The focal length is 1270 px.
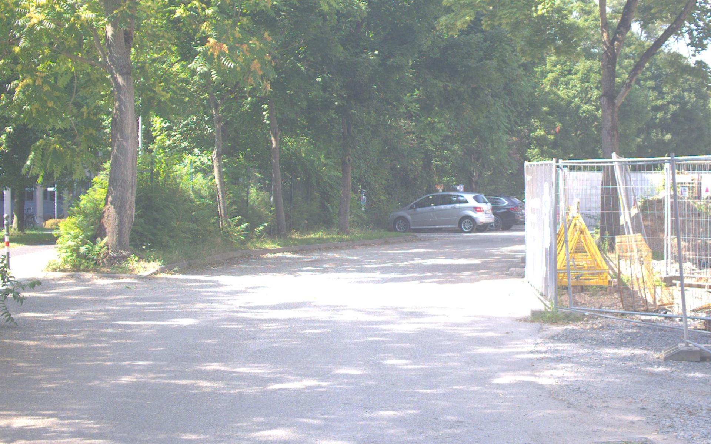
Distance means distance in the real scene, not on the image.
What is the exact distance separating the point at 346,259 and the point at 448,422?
18239 mm

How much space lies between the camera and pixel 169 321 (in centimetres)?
1550

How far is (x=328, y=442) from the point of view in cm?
823

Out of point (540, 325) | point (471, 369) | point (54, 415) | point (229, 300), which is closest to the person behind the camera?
point (54, 415)

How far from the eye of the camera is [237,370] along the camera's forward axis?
1138cm

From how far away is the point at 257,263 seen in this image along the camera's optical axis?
25.7m

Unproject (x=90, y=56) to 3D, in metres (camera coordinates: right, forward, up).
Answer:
(-5.07, 24.49, 3.09)

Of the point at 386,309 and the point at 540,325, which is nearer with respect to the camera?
the point at 540,325

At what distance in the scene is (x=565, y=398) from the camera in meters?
10.3

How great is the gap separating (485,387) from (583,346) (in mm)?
2954

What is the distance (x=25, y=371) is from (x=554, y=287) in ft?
26.6

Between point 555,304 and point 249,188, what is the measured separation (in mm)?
15159

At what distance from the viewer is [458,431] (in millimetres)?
8714

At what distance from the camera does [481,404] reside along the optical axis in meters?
9.96

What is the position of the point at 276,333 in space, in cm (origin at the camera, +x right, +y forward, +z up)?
(-87, 1447, -131)

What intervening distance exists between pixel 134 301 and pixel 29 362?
657cm

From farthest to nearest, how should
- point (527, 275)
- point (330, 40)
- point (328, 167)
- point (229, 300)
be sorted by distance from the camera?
point (328, 167)
point (330, 40)
point (527, 275)
point (229, 300)

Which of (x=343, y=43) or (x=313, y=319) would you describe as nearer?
(x=313, y=319)

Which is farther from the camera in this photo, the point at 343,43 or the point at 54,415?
the point at 343,43

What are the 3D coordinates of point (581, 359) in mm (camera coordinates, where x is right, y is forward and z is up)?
(2251, 12484, -1385)

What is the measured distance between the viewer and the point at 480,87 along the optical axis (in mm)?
36769

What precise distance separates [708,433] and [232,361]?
4.82 meters

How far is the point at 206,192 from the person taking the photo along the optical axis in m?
29.9
